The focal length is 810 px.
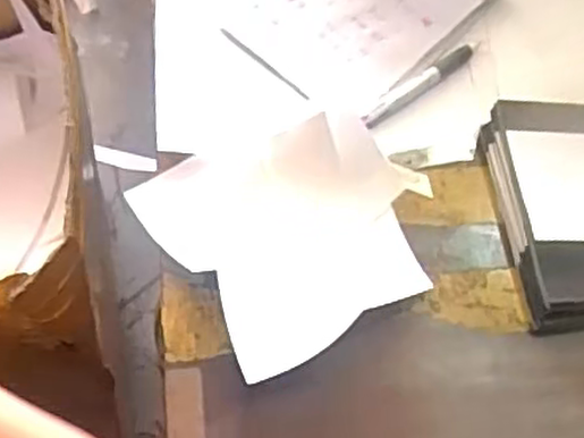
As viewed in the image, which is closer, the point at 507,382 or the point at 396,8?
the point at 507,382

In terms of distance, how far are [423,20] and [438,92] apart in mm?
69

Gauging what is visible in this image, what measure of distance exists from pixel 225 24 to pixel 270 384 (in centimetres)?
32.4

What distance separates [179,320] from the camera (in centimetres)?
50.3

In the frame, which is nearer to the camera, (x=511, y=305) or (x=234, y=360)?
(x=234, y=360)

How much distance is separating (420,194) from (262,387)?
201mm

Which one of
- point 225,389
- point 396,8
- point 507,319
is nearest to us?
point 225,389

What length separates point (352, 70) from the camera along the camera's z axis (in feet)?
2.167

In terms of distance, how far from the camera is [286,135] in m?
0.585

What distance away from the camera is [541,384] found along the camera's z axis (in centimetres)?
52.8

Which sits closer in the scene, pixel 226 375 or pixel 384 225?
pixel 226 375

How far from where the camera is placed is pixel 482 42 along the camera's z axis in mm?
683

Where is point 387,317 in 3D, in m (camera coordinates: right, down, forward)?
(0.063, 0.065, 0.534)

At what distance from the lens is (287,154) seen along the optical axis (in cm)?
58.3

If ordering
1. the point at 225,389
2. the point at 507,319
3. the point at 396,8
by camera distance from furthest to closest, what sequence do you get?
the point at 396,8, the point at 507,319, the point at 225,389

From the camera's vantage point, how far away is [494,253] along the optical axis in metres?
0.580

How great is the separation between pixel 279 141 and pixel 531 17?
0.266m

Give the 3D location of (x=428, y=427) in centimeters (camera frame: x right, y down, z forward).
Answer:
(8.5, 13.0, 50.4)

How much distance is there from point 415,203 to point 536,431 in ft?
0.596

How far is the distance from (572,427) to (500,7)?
36.4 cm

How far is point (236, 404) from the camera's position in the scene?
0.491 meters

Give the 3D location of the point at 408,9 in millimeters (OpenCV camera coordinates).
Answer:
(98, -176, 691)

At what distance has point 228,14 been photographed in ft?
2.232
